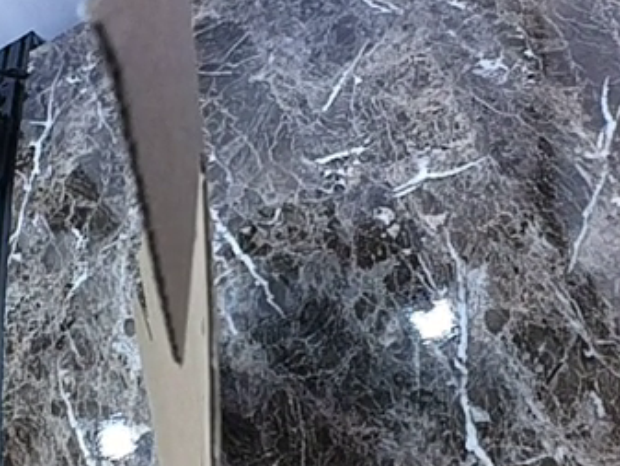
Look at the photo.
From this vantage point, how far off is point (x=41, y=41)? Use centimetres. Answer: 79.7 centimetres or so.
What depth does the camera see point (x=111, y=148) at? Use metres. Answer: Close to 0.580 metres.
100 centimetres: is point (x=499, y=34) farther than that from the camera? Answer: No
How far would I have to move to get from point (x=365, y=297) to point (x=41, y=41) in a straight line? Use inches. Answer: About 25.3 inches.
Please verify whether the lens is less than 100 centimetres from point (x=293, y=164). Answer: Yes
